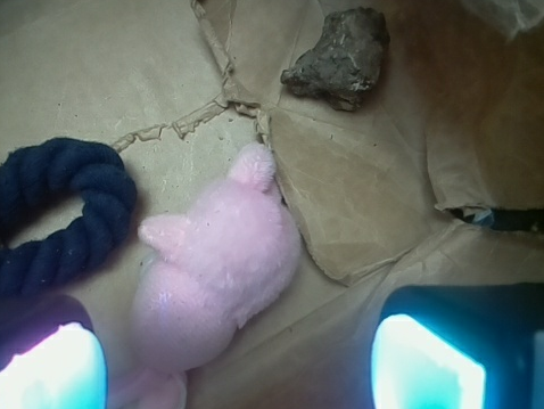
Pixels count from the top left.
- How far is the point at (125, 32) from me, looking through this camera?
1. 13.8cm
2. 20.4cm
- 1.
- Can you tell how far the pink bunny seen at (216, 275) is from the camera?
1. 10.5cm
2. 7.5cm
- 1.
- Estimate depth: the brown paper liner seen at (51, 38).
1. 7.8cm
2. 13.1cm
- 2.
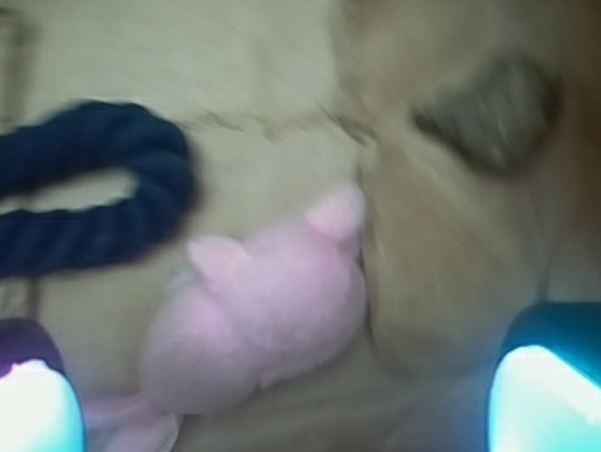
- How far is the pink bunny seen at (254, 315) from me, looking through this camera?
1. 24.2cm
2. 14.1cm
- 2.
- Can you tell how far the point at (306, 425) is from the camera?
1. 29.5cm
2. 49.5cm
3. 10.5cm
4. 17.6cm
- 4.
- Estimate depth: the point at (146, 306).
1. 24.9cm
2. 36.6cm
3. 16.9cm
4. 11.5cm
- 3.
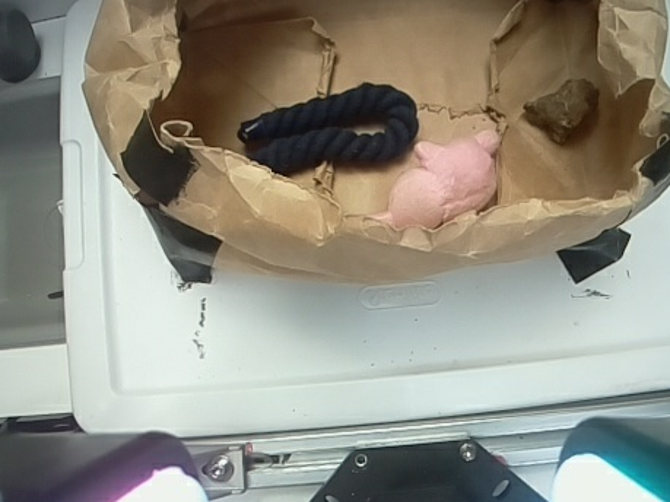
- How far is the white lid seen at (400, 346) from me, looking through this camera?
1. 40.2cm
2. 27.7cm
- 2.
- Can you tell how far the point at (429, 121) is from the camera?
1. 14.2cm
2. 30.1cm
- 2.
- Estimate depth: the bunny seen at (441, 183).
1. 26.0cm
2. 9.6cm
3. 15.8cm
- 1.
